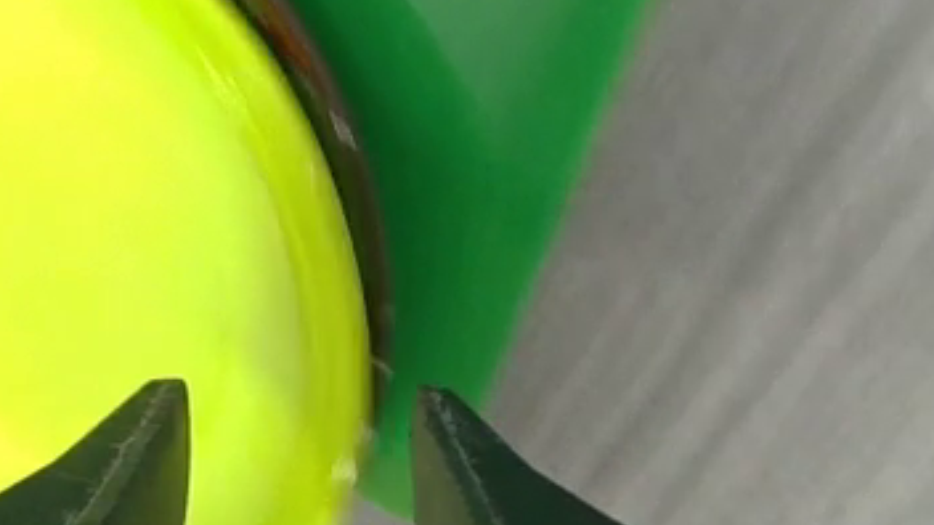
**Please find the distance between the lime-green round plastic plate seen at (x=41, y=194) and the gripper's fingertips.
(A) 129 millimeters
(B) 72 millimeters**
B

